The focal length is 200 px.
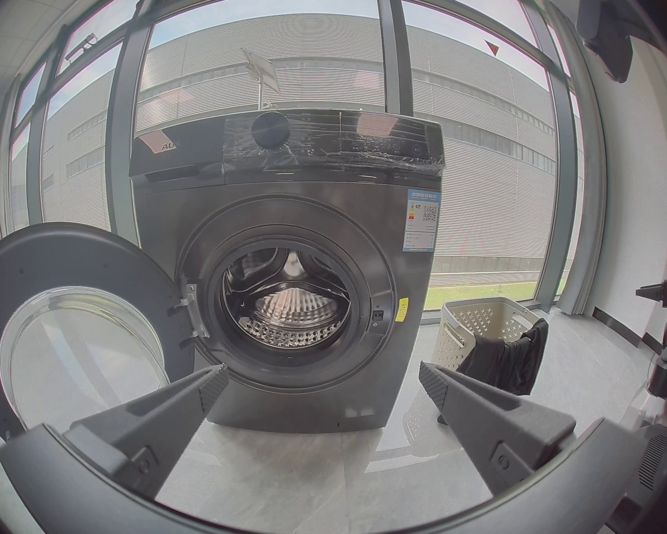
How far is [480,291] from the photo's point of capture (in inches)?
48.72

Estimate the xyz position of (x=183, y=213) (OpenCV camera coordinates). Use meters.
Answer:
(-0.270, -0.097, 0.304)

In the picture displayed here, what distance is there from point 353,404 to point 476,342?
1.237ft

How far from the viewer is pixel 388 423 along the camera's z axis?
592 mm

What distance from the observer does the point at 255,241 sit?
1.112 ft

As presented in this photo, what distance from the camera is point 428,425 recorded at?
572 mm

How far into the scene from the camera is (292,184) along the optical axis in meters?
0.307

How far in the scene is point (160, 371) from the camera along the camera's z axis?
0.726 ft

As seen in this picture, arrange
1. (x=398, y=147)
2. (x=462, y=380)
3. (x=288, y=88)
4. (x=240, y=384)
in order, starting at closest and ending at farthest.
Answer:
1. (x=462, y=380)
2. (x=398, y=147)
3. (x=240, y=384)
4. (x=288, y=88)

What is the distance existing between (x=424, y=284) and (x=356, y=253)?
0.509ft

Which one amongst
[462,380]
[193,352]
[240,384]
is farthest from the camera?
[240,384]

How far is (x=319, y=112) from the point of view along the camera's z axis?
27.9cm

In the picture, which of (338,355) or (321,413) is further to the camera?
(321,413)

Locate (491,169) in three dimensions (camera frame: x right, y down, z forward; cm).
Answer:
(94.7, -57.4, 96.9)

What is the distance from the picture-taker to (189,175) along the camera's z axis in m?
0.282

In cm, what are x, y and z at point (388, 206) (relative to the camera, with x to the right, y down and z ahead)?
(9.4, -10.2, 33.4)

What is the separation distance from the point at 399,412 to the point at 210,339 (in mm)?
680

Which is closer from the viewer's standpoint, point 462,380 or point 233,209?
point 462,380

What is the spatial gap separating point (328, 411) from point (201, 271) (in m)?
0.483

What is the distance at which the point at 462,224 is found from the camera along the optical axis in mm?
1071

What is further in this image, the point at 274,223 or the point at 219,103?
the point at 219,103

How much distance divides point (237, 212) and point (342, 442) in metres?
0.713

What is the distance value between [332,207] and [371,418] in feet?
1.979
